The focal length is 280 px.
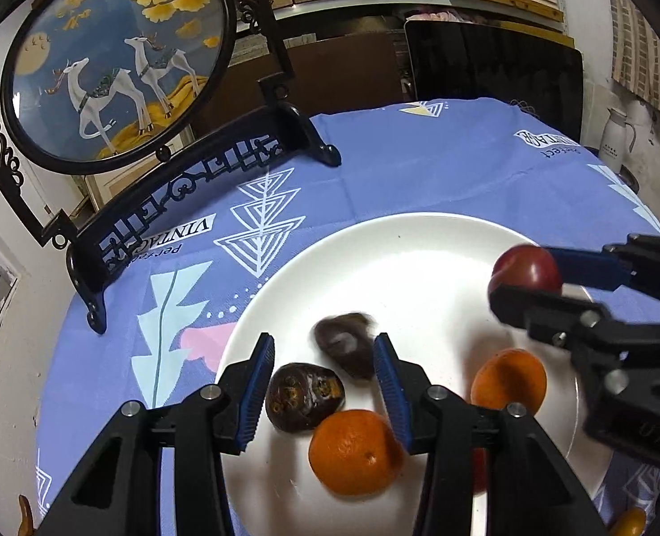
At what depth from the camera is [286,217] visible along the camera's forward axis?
296 mm

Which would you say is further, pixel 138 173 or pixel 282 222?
pixel 138 173

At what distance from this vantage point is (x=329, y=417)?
0.381 feet

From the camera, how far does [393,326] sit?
0.180 m

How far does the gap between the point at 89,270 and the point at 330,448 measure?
0.359 metres

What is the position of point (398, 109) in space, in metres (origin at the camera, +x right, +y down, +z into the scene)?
(0.133, -0.304, 0.452)

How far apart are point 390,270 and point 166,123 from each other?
11.70 inches

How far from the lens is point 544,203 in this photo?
22.6cm

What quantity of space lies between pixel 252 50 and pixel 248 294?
103.2 centimetres

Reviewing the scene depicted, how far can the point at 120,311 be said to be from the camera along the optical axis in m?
0.255

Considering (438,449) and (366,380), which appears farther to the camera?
(366,380)

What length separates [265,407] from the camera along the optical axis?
14.2 cm

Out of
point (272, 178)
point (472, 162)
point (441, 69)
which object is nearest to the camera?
point (472, 162)

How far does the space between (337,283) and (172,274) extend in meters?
0.193

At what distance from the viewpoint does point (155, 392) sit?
182 millimetres

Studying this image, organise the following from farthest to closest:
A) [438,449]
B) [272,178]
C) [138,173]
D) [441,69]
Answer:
[138,173] > [441,69] > [272,178] > [438,449]

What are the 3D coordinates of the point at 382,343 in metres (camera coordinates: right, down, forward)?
(0.022, 0.032, 0.111)

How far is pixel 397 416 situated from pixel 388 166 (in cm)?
30.6

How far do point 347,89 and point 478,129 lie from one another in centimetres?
71.7

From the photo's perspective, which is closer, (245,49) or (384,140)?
(384,140)

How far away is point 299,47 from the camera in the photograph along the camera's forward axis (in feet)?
2.467

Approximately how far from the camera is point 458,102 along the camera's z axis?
44.5 cm

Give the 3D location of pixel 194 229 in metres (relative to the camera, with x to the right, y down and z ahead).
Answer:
(-0.174, -0.051, 0.322)
